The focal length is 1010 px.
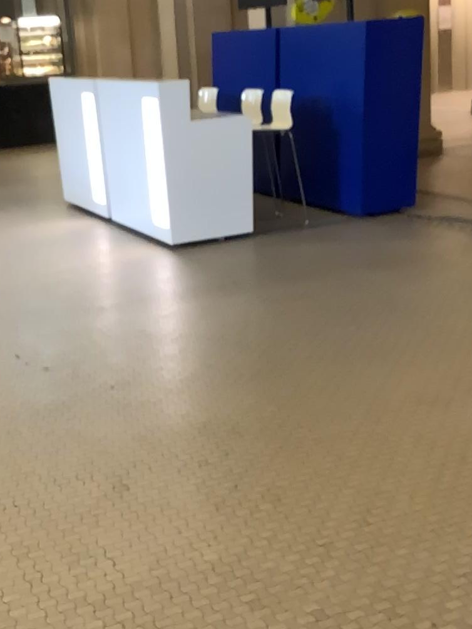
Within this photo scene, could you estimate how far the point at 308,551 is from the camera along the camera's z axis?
2872 millimetres

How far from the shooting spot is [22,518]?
10.3 feet

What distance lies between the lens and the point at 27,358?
471 centimetres

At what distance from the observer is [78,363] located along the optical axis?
4623 mm

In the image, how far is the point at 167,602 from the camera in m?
2.64

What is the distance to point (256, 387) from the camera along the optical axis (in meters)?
4.21

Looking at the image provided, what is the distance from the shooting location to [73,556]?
9.52 ft

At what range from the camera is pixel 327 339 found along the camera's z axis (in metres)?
4.75

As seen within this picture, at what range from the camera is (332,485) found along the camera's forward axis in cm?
327
